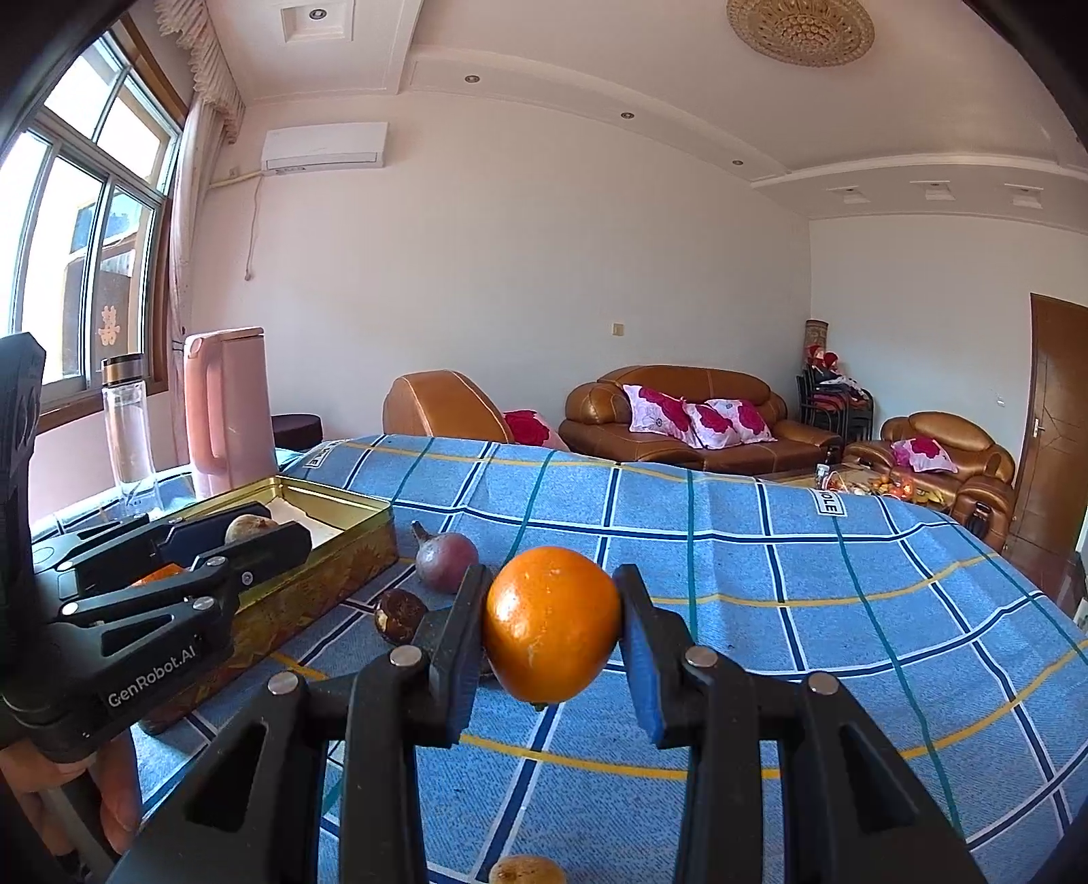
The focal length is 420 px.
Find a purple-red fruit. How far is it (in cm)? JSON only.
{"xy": [446, 562], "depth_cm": 29.5}
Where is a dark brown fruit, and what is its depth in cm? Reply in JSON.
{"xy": [398, 616], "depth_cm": 24.0}
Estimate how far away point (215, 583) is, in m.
0.098
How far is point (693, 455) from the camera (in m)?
2.266
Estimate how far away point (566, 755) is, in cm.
17.0
